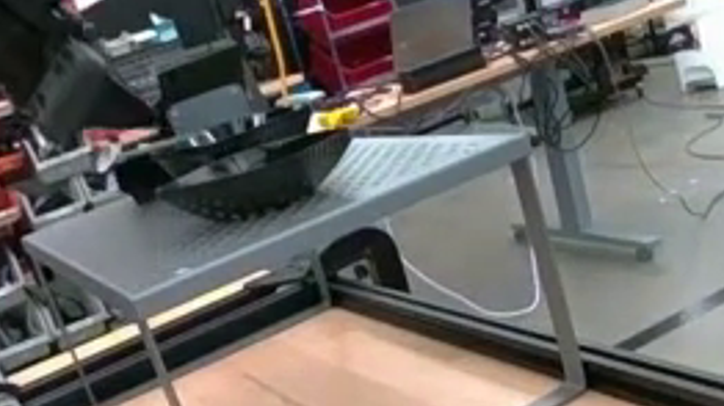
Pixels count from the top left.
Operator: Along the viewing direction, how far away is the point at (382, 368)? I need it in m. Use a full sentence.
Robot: The distance between the lens and the point at (382, 368) is 0.6m.
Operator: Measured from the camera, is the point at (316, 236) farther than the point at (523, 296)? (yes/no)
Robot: no
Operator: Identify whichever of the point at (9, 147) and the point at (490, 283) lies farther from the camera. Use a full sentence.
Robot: Comparing the point at (490, 283) and the point at (9, 147), the more distant object is the point at (490, 283).
